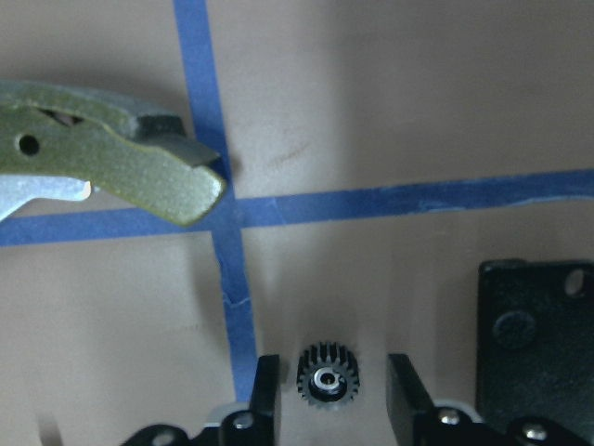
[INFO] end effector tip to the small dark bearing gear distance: 0.011m.
